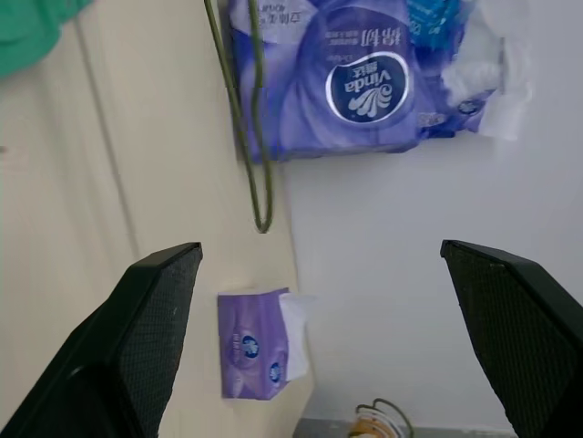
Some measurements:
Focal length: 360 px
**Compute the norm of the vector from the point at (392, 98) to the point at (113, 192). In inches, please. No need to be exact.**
Roughly 16 inches

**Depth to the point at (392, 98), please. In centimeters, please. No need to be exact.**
Roughly 51 centimeters

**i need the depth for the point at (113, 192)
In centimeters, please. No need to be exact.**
Roughly 28 centimeters

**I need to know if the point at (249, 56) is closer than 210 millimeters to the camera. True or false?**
False

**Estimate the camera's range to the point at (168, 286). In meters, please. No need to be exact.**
Roughly 0.08 meters

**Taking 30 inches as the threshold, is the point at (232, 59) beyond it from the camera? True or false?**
False

